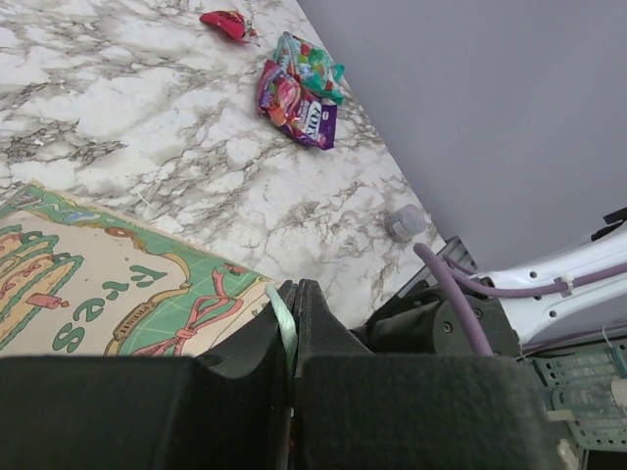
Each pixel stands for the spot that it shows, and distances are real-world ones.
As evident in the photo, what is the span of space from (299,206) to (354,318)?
7.83 inches

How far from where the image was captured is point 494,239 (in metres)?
0.83

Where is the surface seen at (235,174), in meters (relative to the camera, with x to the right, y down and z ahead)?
(-0.120, -0.097, 0.566)

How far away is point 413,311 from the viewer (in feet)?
0.76

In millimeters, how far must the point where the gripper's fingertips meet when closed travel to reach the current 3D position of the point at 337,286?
461

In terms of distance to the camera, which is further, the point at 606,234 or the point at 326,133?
the point at 326,133

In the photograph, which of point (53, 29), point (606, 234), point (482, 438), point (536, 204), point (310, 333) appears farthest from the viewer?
point (536, 204)

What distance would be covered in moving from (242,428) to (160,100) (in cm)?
57.0

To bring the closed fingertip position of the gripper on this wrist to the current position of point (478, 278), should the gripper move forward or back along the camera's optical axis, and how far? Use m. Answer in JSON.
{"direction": "forward", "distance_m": 0.157}

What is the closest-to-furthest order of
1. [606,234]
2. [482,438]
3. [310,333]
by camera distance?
[482,438]
[310,333]
[606,234]

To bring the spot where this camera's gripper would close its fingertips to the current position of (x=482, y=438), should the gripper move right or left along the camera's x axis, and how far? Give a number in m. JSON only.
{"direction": "right", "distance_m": 0.020}

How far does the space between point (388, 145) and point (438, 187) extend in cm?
15.2

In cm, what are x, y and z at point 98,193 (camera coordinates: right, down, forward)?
(-24.9, -5.3, 43.3)

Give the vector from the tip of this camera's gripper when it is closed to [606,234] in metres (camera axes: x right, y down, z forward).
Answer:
(0.254, -0.023, 0.174)

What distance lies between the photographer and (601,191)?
686 millimetres

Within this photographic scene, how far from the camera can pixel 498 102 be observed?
2.415 ft

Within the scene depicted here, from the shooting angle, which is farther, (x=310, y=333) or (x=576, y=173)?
(x=576, y=173)

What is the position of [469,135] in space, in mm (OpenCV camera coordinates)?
(315, -216, 788)

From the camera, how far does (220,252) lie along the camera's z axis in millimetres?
503

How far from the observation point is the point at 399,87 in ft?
2.76

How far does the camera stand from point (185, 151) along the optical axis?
528 mm

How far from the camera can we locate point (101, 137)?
0.46 m

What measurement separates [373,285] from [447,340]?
449 mm

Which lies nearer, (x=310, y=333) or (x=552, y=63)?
(x=310, y=333)

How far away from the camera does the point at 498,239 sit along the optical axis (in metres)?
0.83

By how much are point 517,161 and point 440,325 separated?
66.2 cm

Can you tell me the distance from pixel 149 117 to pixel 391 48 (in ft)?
1.82
